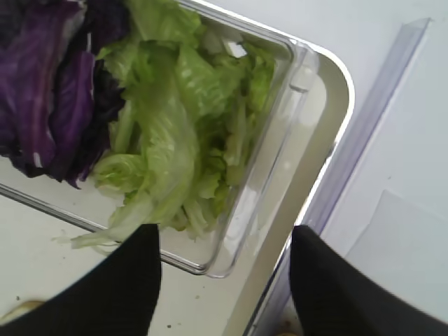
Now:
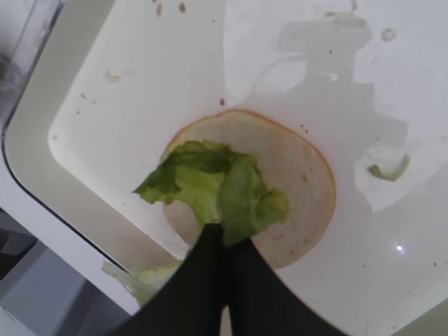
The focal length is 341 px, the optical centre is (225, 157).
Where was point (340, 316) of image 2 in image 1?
out of view
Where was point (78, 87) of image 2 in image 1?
out of view
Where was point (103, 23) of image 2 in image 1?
out of view
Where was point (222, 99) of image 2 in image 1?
[16, 297]
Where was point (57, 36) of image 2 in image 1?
out of view
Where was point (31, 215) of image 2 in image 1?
out of view
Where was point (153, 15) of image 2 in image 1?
out of view
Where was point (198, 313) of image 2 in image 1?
on the gripper
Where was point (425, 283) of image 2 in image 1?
out of view
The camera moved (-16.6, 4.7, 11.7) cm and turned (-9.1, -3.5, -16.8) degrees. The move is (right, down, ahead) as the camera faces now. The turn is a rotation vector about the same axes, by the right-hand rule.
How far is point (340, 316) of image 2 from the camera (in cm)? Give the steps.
In image 1: out of view, so can't triangulate
Estimated depth ≈ 20.0 cm
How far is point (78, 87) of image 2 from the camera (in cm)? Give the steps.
In image 1: out of view, so can't triangulate
Estimated depth ≈ 19.8 cm
